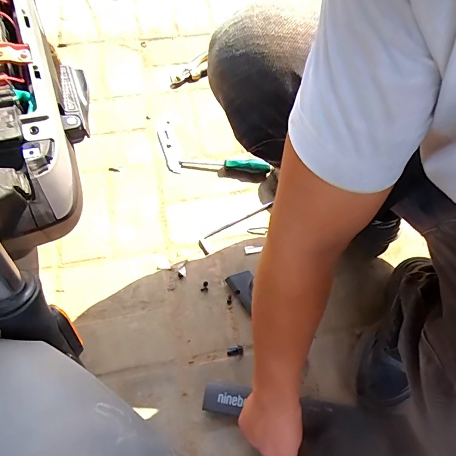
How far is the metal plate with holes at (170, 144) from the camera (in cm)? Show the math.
Endpoints: (162, 121), (178, 174)
Actual size ≈ 12.3 cm
Size in pixels = √((178 - 162)² + (174 - 121)²) = 55 px
Focal length ≈ 350 px
Depth = focal length × actual size / size in pixels = 350 × 12.3 / 55 = 78.3 cm
